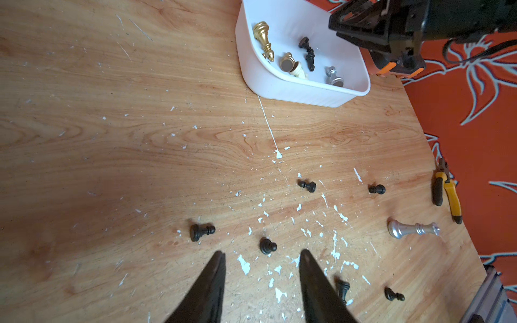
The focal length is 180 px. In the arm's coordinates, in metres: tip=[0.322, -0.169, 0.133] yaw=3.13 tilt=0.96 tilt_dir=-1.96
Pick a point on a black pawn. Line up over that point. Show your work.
Black pawn: pixel (267, 245)
Where the gripper would land: (210, 247)
Gap right in the picture ~ 0.062 m
Gap up in the picture ~ 0.002 m
Picture right, in the arm's axes = (cos(yaw), sin(yaw)) = (cos(3.13), sin(3.13)) = (-1.000, 0.012)
Picture up, in the arm's axes = (-sin(yaw), cos(yaw)) = (-0.012, -1.000)
Move = gap right * picture right + gap up * picture up = 0.062 * (-1.000, 0.012) + 0.002 * (-0.012, -1.000) = (-0.062, -0.001) m
New position = tip + move = (0.322, -0.169) + (-0.062, -0.001) = (0.260, -0.170) m
Length of the move = sqrt((-0.062)**2 + (-0.001)**2) = 0.062 m
Already lined up (within 0.02 m)? 0.062 >= 0.02, so no
